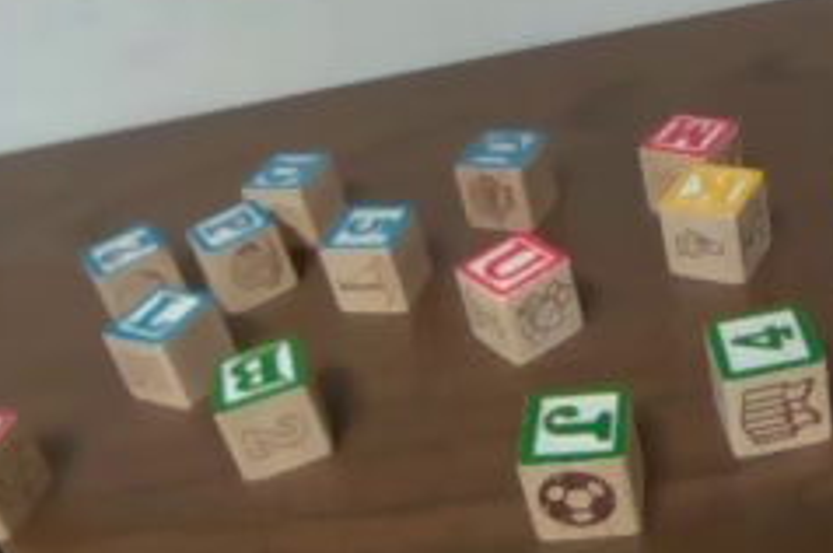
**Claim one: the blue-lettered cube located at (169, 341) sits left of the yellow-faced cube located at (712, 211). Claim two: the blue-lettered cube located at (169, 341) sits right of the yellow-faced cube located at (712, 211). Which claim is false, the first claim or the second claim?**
the second claim

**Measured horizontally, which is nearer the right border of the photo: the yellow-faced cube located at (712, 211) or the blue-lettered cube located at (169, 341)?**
the yellow-faced cube

